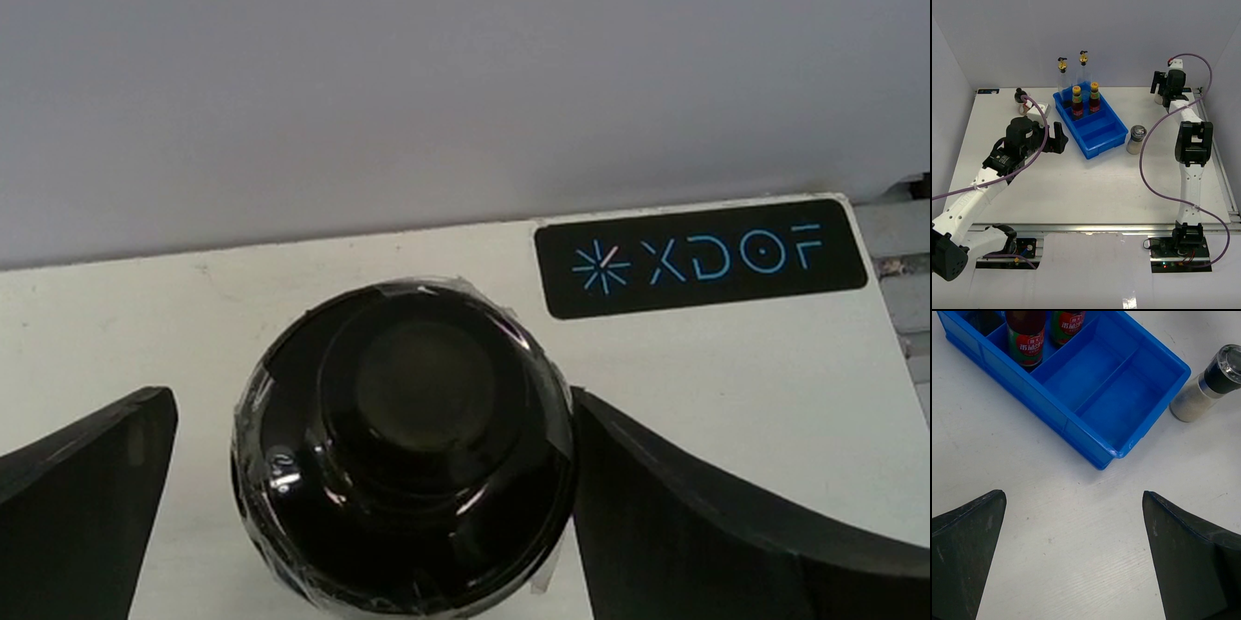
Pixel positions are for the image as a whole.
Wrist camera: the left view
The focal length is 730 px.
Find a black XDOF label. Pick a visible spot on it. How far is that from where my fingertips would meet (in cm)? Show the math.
Where the fingertips would meet: pixel (364, 409), depth ≈ 14.9 cm
Black XDOF label: pixel (702, 258), depth ≈ 24.9 cm
Ahead = object depth - fingertip depth = 24.9 - 14.9 = 10.0 cm
Right of the fingertips ≈ 11.2 cm
Down from the fingertips ≈ -4.0 cm
Total distance = √(ahead² + right² + down²) = √(10.0² + 11.2² + (-4.0)²) = 15.5 cm
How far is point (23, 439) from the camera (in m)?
0.225
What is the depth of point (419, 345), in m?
0.115
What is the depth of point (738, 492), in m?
0.093
